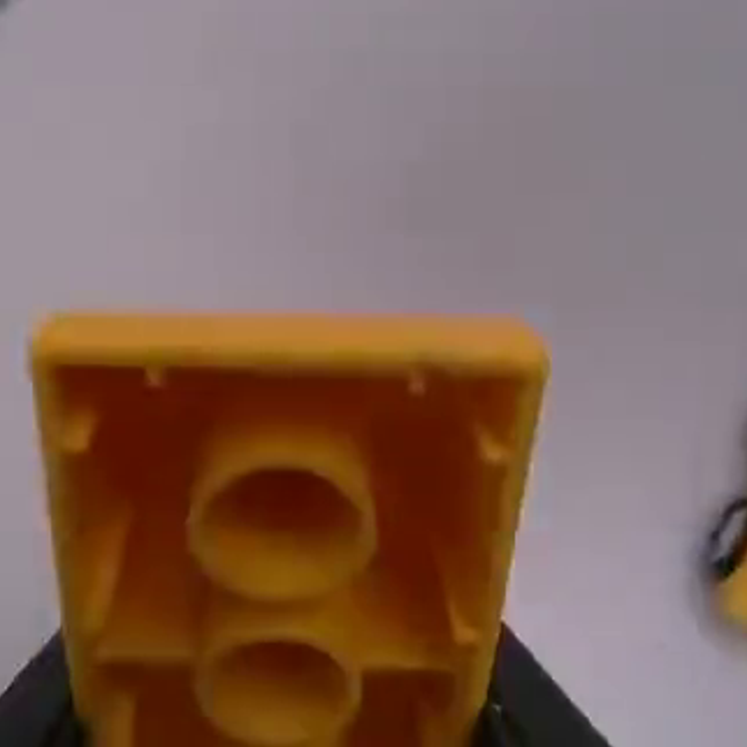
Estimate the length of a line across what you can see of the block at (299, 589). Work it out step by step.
Actual span ≈ 3.1 cm
Opposite edges: (61, 589), (504, 589)
Span in pixels = 504 - 61 = 443 px
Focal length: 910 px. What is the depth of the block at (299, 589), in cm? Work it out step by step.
Distance = focal length * actual span / span in pixels = 910 * 3.1 / 443 = 6.4 cm
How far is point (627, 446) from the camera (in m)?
0.30
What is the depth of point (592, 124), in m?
0.36
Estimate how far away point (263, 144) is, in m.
0.36
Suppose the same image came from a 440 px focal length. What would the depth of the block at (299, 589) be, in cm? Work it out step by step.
Distance = focal length * actual span / span in pixels = 440 * 3.1 / 443 = 3.1 cm
